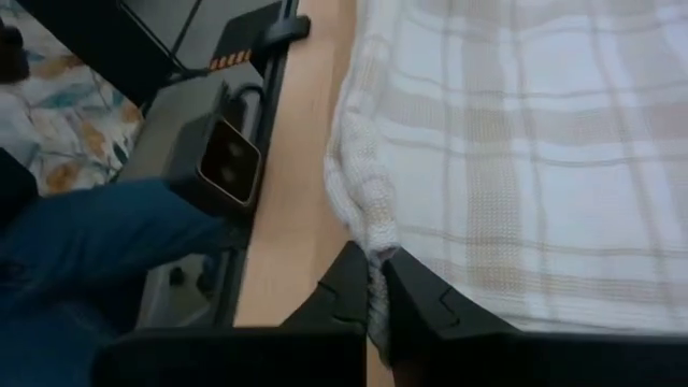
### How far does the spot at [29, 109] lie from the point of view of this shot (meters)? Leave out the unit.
1.559

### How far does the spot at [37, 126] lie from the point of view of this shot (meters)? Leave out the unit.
1.585

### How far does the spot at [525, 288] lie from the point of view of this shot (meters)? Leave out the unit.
0.139

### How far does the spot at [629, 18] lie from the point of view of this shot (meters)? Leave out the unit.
0.184

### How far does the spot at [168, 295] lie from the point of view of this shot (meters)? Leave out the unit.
1.105

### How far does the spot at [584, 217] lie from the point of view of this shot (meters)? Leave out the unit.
0.148

